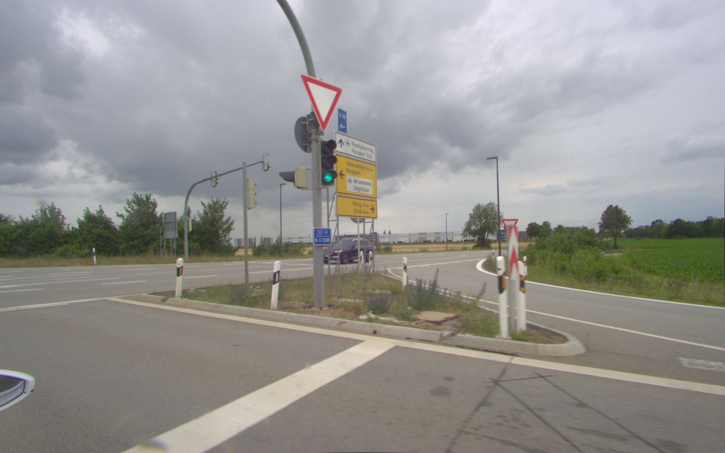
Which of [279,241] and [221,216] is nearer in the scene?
[221,216]

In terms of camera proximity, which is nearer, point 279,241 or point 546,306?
point 546,306

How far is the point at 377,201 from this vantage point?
12.0 m

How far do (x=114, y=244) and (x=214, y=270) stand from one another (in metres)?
24.1

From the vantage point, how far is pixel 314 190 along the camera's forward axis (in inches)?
310

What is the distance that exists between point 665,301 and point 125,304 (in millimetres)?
14352

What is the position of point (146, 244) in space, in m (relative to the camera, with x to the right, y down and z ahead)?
(-21.73, 1.05, 37.16)

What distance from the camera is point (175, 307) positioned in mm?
8368

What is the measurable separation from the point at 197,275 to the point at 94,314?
30.0ft

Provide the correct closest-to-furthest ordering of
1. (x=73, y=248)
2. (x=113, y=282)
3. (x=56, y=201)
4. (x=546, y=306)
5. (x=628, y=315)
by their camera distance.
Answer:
(x=628, y=315) < (x=546, y=306) < (x=113, y=282) < (x=73, y=248) < (x=56, y=201)

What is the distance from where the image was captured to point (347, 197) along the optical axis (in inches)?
417

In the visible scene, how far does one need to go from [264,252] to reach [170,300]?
105 feet

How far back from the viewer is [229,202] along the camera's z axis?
38.7 meters

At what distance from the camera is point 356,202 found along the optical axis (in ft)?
35.8

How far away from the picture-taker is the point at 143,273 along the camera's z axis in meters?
17.4

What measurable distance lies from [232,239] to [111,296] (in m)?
30.5

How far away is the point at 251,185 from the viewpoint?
469 inches

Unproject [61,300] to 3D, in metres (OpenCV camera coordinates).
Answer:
(-7.61, 1.62, 9.37)

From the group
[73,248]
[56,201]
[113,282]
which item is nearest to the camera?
[113,282]

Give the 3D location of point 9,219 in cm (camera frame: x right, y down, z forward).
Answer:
(-3242, -126, 3403)

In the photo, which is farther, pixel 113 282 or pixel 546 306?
pixel 113 282

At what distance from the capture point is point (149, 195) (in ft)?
129

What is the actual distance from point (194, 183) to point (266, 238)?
14160mm
